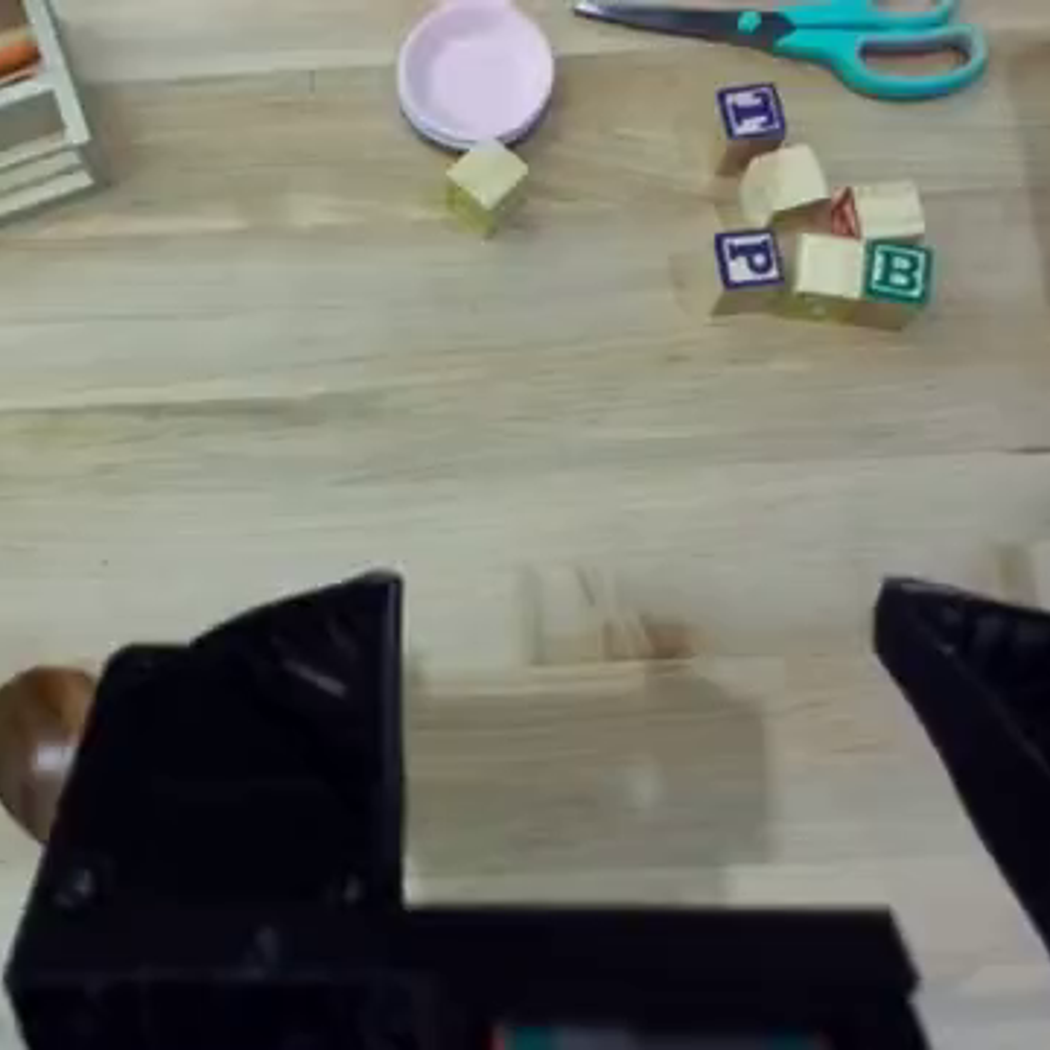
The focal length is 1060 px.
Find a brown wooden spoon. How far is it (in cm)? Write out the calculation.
Pixel: (39, 704)
Endpoints: (5, 805), (50, 670)
Apparent size = sqrt((50 - 5)^2 + (805 - 670)^2) = 142 px
Real size: about 6.2 cm
Distance = focal length * real size / apparent size = 1060 * 6.2 / 142 = 46.3 cm
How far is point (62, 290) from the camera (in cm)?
54.6
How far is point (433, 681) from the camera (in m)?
0.49
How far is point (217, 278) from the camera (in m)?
0.54
